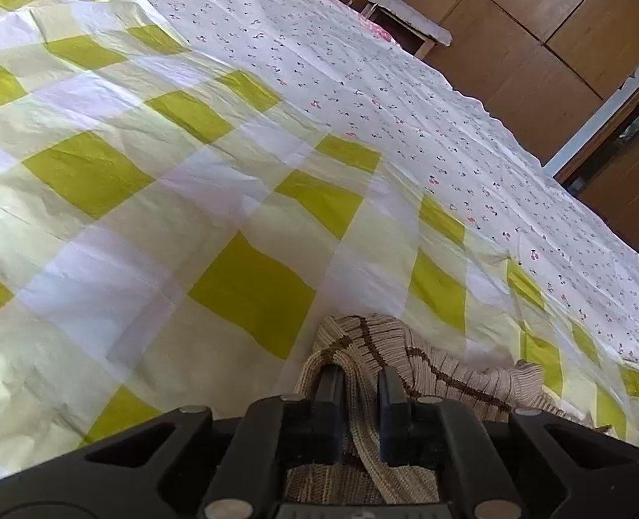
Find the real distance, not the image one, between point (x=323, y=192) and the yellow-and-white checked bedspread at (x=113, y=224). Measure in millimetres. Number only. 163
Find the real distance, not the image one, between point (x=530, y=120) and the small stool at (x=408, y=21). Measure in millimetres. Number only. 801
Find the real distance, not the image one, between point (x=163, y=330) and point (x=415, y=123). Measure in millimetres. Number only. 525
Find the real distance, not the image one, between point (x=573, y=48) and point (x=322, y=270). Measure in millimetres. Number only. 2101
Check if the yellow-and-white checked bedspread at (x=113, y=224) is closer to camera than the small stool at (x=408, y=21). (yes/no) yes
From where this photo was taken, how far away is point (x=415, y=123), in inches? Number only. 24.3
